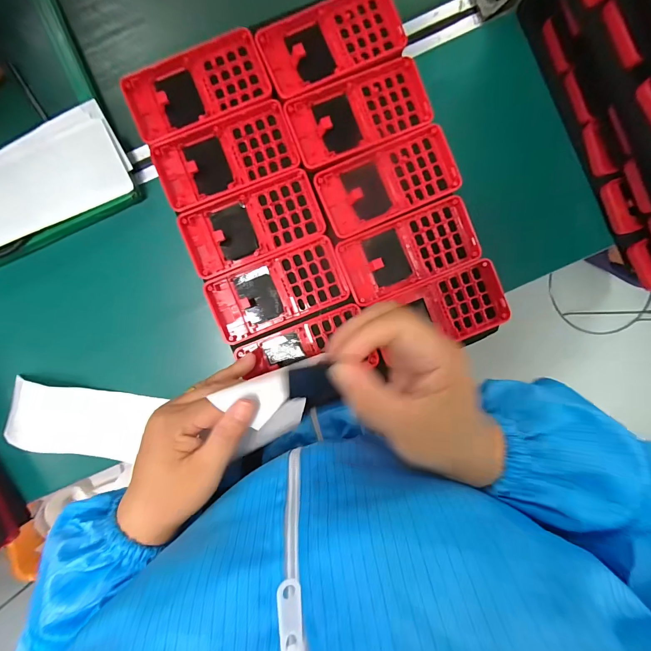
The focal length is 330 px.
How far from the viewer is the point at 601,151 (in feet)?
1.203

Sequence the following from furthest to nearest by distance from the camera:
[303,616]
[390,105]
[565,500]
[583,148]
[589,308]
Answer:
[589,308] → [583,148] → [390,105] → [565,500] → [303,616]

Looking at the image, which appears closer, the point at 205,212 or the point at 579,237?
the point at 205,212

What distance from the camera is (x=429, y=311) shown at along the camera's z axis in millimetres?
309

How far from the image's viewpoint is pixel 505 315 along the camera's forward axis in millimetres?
299

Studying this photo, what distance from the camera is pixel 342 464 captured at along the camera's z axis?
0.207 m

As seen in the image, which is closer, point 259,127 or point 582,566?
point 582,566

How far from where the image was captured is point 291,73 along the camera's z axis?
297 millimetres

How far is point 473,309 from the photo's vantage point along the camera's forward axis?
306mm

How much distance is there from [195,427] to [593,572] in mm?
227

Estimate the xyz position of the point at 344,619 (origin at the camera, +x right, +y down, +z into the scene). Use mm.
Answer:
(8, 123, 137)

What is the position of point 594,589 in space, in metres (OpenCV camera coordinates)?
(0.113, 0.110, 0.137)

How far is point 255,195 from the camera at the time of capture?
29.9 cm

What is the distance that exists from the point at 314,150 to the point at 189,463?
274mm

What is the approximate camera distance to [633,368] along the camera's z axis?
3.780 ft

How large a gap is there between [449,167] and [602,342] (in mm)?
1210

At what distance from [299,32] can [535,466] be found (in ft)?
1.287

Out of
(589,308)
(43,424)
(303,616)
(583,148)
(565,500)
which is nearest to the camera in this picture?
(303,616)

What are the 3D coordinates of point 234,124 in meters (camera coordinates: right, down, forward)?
(-0.082, -0.182, 0.297)

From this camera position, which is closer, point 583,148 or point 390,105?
point 390,105

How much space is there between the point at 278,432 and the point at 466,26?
1.672 feet

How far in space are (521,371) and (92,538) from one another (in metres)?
1.346

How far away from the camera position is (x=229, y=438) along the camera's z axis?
220 mm
